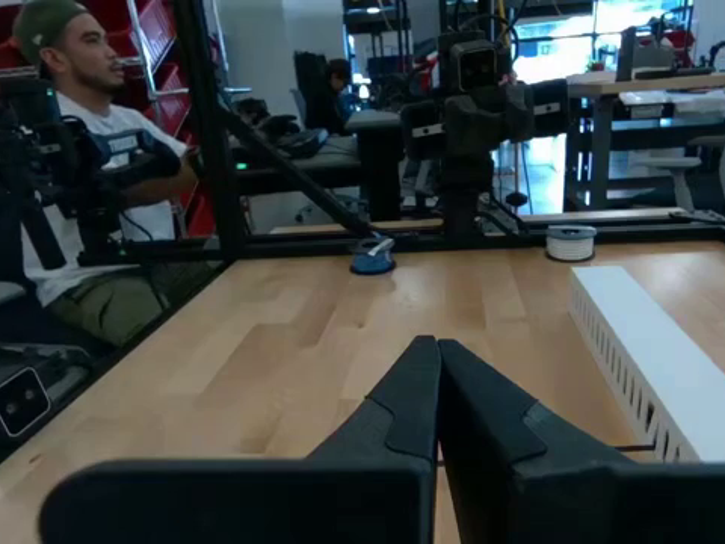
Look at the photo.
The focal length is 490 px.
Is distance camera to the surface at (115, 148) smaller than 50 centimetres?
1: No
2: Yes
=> 1: No
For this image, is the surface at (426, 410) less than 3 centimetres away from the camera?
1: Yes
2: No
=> 2: No
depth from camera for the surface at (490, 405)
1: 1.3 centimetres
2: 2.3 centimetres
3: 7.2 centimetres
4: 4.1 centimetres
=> 3: 7.2 centimetres
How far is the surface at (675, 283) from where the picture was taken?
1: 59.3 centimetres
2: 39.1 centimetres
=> 1: 59.3 centimetres
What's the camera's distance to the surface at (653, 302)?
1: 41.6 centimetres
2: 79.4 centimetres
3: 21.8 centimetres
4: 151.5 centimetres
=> 1: 41.6 centimetres
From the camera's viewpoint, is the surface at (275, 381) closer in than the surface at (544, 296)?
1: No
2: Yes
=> 2: Yes
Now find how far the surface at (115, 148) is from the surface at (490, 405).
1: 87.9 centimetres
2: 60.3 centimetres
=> 1: 87.9 centimetres
